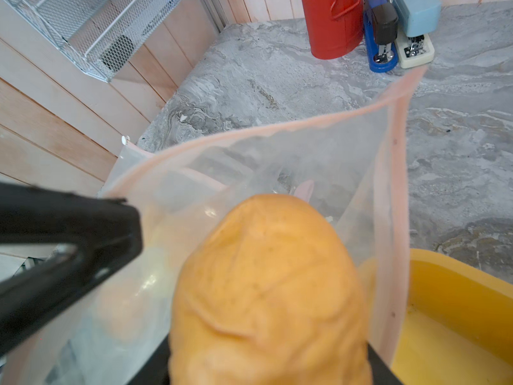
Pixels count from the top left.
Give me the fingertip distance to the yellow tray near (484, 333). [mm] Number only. 187
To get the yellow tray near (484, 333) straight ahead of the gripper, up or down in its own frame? down
